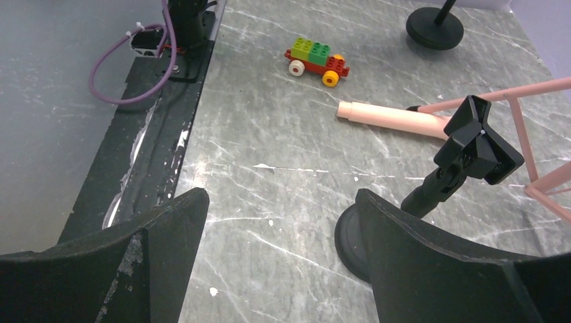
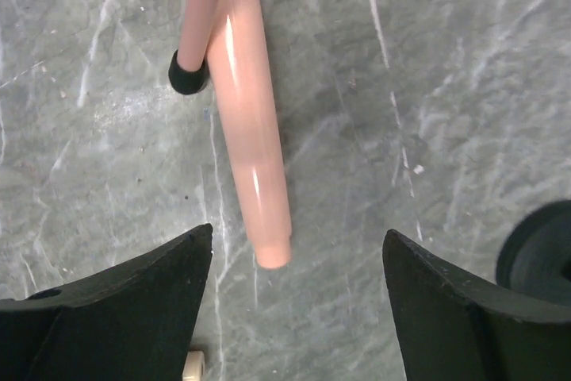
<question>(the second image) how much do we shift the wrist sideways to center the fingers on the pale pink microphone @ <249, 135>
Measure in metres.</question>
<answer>0.030 meters to the left, approximately.</answer>
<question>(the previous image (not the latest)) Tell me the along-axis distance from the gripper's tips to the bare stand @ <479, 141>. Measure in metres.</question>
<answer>About 0.058 meters along the axis.</answer>
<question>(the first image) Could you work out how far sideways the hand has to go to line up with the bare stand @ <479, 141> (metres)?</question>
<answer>About 0.136 meters to the right.</answer>
